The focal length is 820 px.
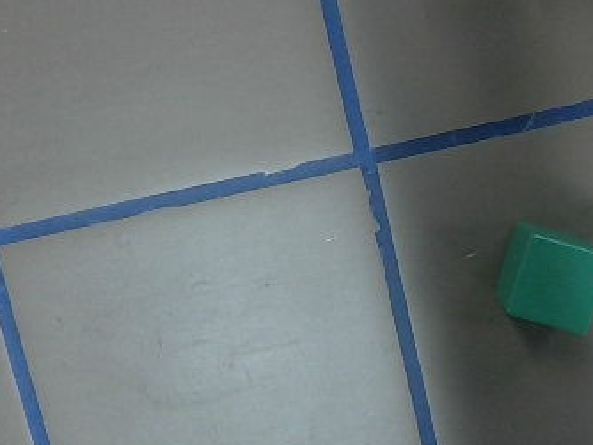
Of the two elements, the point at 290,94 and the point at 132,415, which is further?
the point at 132,415

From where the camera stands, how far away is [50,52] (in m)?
0.51

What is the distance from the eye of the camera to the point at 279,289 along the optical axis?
52.5 cm

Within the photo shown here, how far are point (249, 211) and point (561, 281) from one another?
19.5 centimetres

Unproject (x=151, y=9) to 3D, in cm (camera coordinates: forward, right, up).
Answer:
(50.4, -8.6, 12.8)

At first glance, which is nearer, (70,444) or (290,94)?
(290,94)

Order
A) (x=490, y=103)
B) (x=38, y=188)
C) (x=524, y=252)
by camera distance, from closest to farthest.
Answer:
(x=524, y=252) < (x=490, y=103) < (x=38, y=188)

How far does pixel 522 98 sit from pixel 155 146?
22.8cm

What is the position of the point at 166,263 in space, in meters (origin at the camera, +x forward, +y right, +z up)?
(0.528, -0.081, -0.025)

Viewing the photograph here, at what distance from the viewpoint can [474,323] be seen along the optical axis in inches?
20.38

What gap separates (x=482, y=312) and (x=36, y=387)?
0.29 metres

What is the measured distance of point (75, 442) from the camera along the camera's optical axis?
21.77 inches

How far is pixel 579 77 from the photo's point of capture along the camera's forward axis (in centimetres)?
48.7

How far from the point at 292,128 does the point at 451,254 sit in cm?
12.7

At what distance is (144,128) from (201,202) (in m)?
0.06

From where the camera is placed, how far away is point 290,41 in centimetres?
49.9

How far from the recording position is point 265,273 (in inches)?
20.63

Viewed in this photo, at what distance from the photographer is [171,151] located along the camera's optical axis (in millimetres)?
517

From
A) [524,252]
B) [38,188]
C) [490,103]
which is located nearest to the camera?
[524,252]

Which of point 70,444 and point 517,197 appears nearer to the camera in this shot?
point 517,197

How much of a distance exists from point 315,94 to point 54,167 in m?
0.17

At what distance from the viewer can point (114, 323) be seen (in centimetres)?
53.8

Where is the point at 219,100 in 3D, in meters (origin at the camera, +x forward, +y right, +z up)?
(0.509, -0.047, 0.075)
